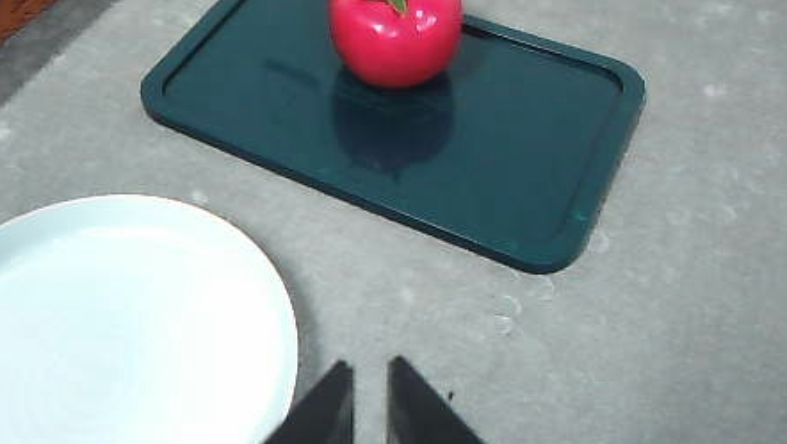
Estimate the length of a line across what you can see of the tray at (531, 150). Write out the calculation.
Real span ≈ 26.9 cm
Edges: (199, 21), (611, 182)
Span in pixels = sqrt((611 - 199)^2 + (182 - 21)^2) = 442 px
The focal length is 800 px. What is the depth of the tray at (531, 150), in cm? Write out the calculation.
Depth = focal length * real span / span in pixels = 800 * 26.9 / 442 = 48.7 cm
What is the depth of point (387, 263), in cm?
40.8
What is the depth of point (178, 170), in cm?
44.5
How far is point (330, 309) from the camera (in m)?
0.391
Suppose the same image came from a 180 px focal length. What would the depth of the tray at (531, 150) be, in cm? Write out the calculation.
Depth = focal length * real span / span in pixels = 180 * 26.9 / 442 = 11.0 cm
